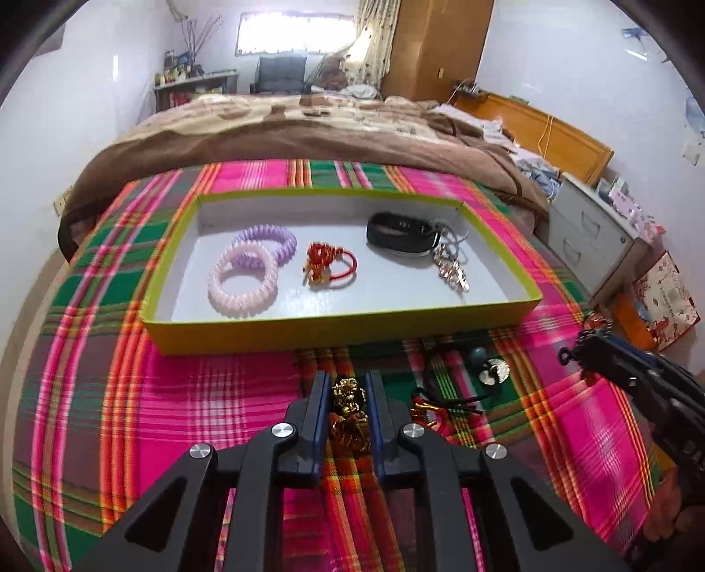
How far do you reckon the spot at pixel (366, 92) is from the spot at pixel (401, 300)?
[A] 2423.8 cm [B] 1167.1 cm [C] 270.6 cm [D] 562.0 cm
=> C
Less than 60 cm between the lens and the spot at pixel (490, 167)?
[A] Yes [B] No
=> B
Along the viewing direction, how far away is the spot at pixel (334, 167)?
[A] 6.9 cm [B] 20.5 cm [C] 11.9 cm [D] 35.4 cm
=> D
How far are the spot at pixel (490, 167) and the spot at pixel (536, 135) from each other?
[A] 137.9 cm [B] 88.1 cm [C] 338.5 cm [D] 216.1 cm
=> B
